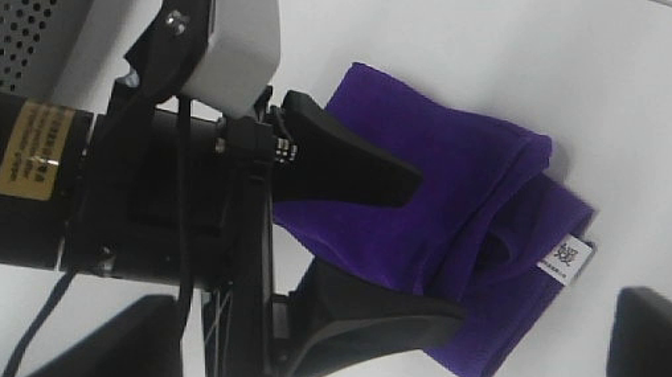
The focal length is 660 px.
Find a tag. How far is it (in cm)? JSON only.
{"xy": [566, 259], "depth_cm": 36.2}
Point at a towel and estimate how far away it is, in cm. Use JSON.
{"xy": [484, 217], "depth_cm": 36.6}
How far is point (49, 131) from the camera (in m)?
0.222
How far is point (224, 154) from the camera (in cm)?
23.5
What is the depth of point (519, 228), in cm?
36.7
